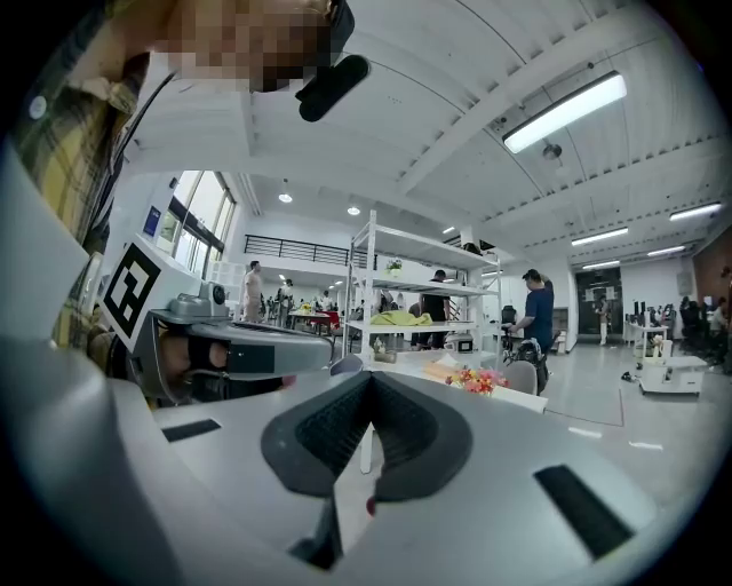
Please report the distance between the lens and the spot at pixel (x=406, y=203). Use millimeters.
about 2355mm
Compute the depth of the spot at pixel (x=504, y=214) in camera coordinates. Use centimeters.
about 254cm
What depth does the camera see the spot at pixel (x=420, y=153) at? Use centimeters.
about 171cm
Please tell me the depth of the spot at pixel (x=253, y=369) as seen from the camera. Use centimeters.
about 10cm
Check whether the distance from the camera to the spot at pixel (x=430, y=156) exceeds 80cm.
yes
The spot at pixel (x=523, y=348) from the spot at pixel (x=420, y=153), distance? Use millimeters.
about 2686mm
